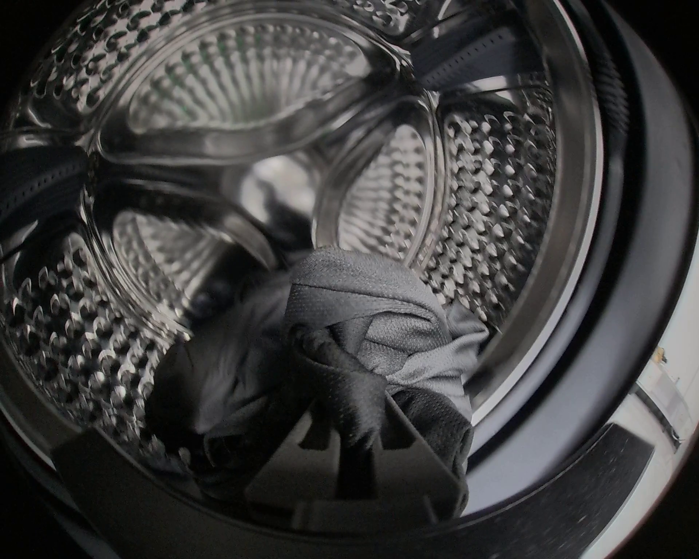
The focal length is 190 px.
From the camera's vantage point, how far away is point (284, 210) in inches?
7.00

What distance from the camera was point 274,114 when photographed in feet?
0.442

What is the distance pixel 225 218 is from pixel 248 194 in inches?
1.35

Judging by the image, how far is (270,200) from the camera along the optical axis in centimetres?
16.9

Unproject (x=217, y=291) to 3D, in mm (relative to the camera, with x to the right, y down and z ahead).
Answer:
(-165, 16, 210)

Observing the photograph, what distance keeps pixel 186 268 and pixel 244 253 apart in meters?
0.078

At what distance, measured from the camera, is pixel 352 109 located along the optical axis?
157 millimetres

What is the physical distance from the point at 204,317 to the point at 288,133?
24.3 cm

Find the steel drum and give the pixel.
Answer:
(248,87)

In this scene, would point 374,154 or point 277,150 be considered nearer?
point 277,150

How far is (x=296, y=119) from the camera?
143 millimetres

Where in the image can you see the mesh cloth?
(364, 343)

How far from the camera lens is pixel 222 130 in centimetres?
12.6

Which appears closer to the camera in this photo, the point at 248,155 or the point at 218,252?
the point at 248,155

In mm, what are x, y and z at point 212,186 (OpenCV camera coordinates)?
(-130, -90, 146)

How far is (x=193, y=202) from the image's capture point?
147 millimetres

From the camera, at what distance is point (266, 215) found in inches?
6.87

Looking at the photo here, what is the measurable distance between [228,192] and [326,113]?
12.5cm
